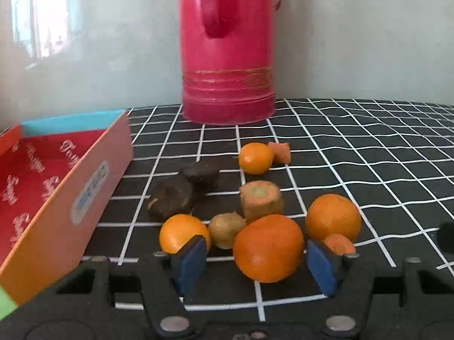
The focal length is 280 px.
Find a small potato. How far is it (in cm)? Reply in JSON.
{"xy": [227, 229], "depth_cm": 17.5}
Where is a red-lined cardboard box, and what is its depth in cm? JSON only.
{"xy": [88, 185], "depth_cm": 18.6}
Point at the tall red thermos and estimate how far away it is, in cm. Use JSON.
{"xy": [228, 23], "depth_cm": 31.6}
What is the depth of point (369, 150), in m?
0.327
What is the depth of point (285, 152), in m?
0.287
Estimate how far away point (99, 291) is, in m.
0.068
